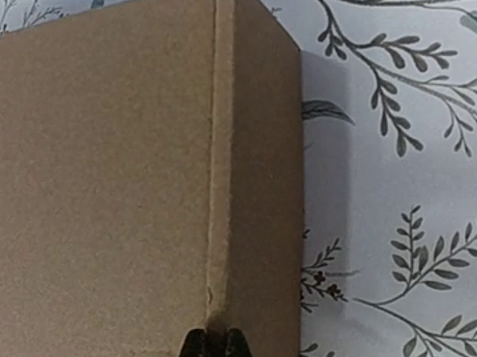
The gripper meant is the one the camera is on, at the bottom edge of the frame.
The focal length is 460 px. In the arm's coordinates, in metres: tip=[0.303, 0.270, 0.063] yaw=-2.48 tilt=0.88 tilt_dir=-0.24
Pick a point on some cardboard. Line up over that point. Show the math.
Cardboard: pixel (72, 189)
Spot straight below the gripper: (215, 347)
Gap right in the picture ≈ -0.044 m
Gap up in the picture ≈ 0.038 m
Picture right, in the arm's axes = (cos(yaw), sin(yaw)) = (cos(-2.48), sin(-2.48)) = (-0.789, -0.614)
Picture up, in the arm's axes = (-sin(yaw), cos(yaw)) = (0.614, -0.789)
Move = gap right · picture right + gap up · picture up = -0.044 · (-0.789, -0.614) + 0.038 · (0.614, -0.789) = (0.058, -0.003) m
New position = tip + move = (0.303, 0.270) + (0.058, -0.003) = (0.361, 0.267) m
Distance to move = √(0.058² + (-0.003)²) = 0.058 m
Lined up before moving (within 0.02 m)? 0.058 ≥ 0.02, so no
